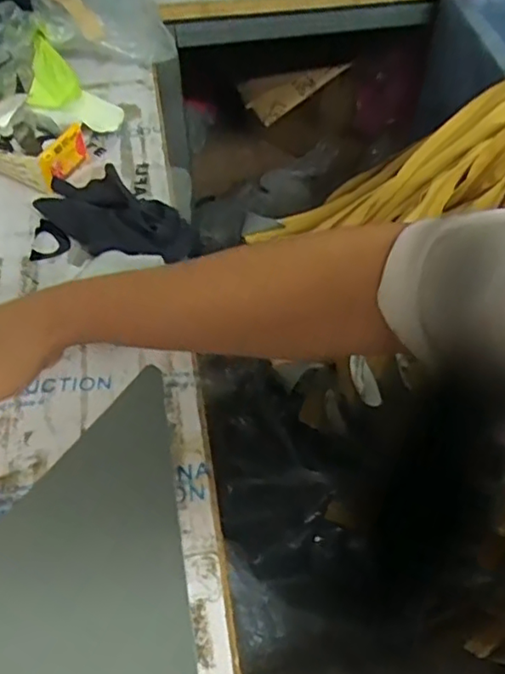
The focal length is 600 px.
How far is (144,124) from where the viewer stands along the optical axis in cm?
65.3

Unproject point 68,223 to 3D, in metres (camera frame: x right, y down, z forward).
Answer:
(-0.169, -0.104, 0.549)

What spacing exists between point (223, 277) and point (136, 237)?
19.3 centimetres

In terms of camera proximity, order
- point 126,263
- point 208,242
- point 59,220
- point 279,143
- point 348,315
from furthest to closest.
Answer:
point 279,143 → point 208,242 → point 59,220 → point 126,263 → point 348,315

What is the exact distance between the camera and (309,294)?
1.141 ft

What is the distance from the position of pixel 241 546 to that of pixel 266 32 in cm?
71.7

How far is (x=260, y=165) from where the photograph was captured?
4.718ft

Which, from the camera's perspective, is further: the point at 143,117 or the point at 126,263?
the point at 143,117

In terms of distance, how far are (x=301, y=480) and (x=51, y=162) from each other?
0.434 meters

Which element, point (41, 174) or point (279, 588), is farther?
point (279, 588)

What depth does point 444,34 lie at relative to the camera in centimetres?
87.0

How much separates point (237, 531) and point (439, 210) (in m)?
0.435

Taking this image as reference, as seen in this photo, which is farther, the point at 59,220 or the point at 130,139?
the point at 130,139

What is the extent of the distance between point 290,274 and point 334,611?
0.555 m

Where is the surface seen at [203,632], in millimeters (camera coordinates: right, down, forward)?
(-30, 181, 369)

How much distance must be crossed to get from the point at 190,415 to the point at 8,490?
137 mm

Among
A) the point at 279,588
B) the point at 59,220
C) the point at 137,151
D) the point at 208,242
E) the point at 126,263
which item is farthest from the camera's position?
the point at 208,242

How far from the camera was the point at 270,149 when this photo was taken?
4.646 ft

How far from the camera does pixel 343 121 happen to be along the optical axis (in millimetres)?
1378

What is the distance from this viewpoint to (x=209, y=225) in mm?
1275

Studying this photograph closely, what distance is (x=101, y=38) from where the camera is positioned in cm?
66.5

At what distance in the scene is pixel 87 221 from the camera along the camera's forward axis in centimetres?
53.7

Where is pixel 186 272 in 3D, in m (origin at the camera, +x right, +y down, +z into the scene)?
(-0.039, -0.038, 0.352)
